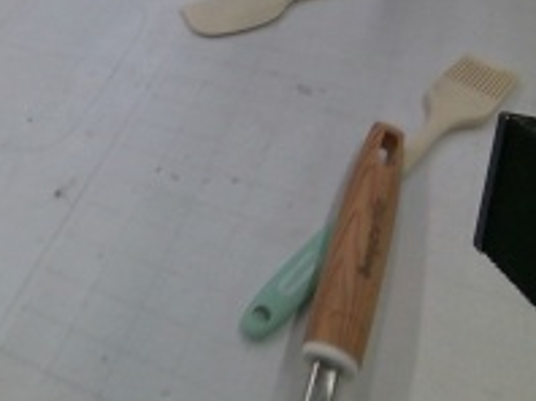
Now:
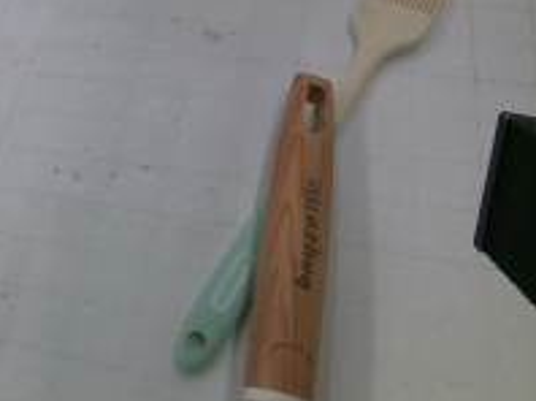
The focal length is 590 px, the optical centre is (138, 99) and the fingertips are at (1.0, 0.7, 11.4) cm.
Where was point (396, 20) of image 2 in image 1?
[466, 100]
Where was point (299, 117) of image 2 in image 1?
[374, 152]
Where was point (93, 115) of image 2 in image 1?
[195, 133]
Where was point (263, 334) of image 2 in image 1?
[325, 305]
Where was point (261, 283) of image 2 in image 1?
[325, 272]
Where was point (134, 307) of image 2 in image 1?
[210, 282]
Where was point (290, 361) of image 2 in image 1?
[345, 326]
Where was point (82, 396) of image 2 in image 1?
[156, 343]
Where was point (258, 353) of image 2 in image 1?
[318, 318]
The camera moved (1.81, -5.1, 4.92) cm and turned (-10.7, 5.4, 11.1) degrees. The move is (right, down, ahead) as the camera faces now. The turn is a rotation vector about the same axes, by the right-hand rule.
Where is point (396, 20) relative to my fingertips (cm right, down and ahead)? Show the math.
Match in image 1: (466, 100)
Lens distortion: small
Corrected for the turn = (466, 100) rotated by (10.7, -5.4, -11.1) degrees = (388, -66)
Shift in y = -66 - 20 = -86 px
Pixels from centre = -66 - 99 = -165 px
Depth = (focal length * move down - pixels from centre * move ahead) / shift = (590 * (-5.1) - (-165) * 4.92) / (-86) = (-3009 - (-811.8)) / (-86) = -2197.2 / (-86) = 25.5 cm
Right of the camera = (x - centre x) * depth / focal length = (396 - 138) * 25.5 / 590 = 11.2 cm
Down from the camera = (y - centre y) * depth / focal length = (20 - 99) * 25.5 / 590 = -3.4 cm
Offset = (right, down, depth) - fingertips = (11.2, -3.4, 25.5) - (1.0, 0.7, 11.4) = (10.2, -4.1, 14.1) cm
Between the fingers? no
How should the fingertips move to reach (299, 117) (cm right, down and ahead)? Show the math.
Match in image 1: (374, 152)
Lens distortion: small
Corrected for the turn = (374, 152) rotated by (10.7, -5.4, -11.1) degrees = (308, 2)
Shift in y = 2 - 117 = -115 px
Pixels from centre = 2 - 99 = -97 px
Depth = (focal length * move down - pixels from centre * move ahead) / shift = (590 * (-5.1) - (-97) * 4.92) / (-115) = (-3009 - (-477.24)) / (-115) = -2531.76 / (-115) = 22.0 cm
Right of the camera = (x - centre x) * depth / focal length = (299 - 138) * 22.0 / 590 = 6.0 cm
Down from the camera = (y - centre y) * depth / focal length = (117 - 99) * 22.0 / 590 = 0.7 cm
Offset = (right, down, depth) - fingertips = (6.0, 0.7, 22.0) - (1.0, 0.7, 11.4) = (5.0, 0.0, 10.6) cm
Between the fingers? no
